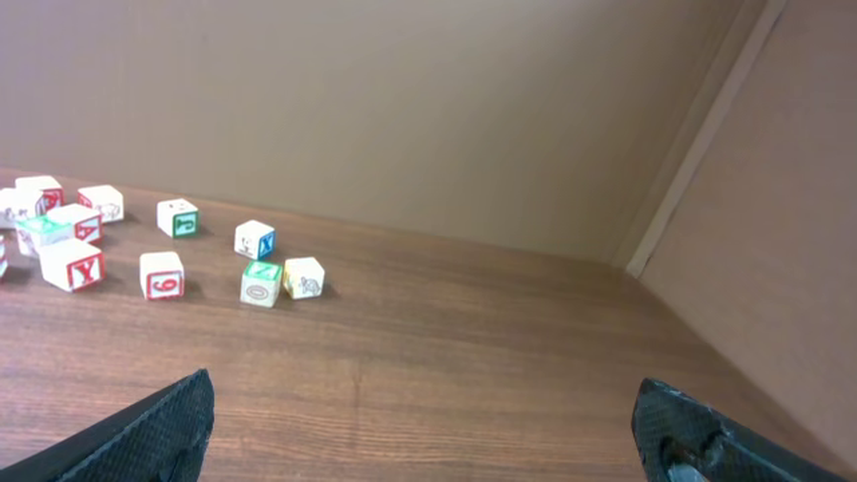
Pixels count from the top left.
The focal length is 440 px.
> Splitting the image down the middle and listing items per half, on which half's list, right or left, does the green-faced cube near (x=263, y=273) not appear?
right
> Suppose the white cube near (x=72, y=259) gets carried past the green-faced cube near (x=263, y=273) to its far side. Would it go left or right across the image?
right
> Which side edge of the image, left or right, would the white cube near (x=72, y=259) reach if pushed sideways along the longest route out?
right
